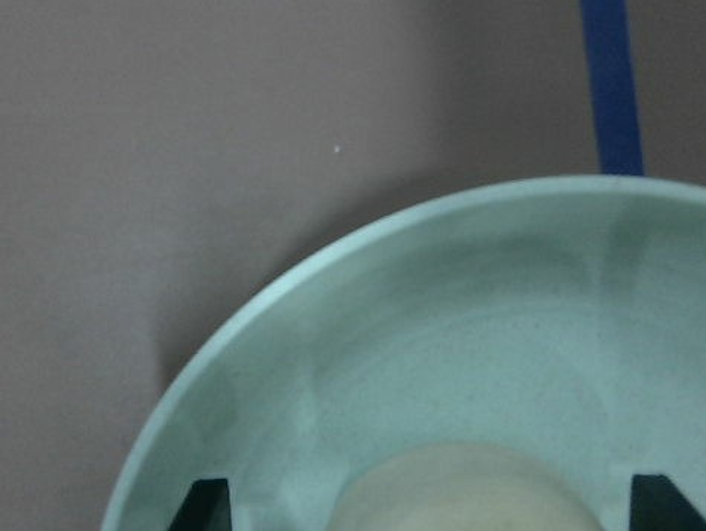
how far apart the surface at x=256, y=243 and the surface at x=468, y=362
Measured point to point, the surface at x=256, y=243 and the surface at x=468, y=362 are 5.6 cm apart.
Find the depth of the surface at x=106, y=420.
The distance between the lens and the surface at x=106, y=420 is 16.6 cm.
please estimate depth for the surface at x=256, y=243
The surface at x=256, y=243 is at a depth of 15.9 cm.
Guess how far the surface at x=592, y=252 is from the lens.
Relative to the camera, the surface at x=592, y=252 sits at a depth of 14.7 cm.
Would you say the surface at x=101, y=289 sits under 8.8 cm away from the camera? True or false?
false
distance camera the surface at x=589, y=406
The distance between the lens and the surface at x=589, y=406 is 16.0 cm.
